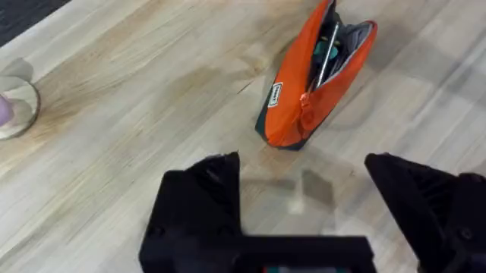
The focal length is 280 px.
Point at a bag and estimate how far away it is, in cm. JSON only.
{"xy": [298, 106], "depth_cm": 34.3}
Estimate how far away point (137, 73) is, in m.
0.44
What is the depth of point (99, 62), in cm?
44.2
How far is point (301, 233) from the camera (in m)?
0.39
